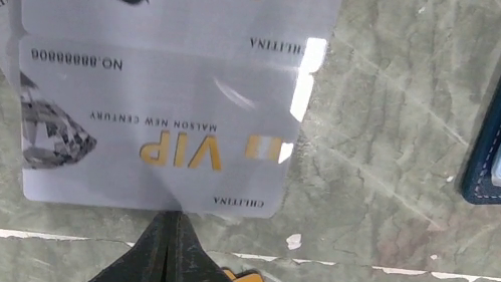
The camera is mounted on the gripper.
From where the picture was taken, the card holder seen at column 486, row 189 is about 0.15 meters away.
Looking through the camera, the silvery VIP card seen at column 162, row 130 is about 0.13 meters away.
The length of the silvery VIP card seen at column 162, row 130 is about 0.08 meters.
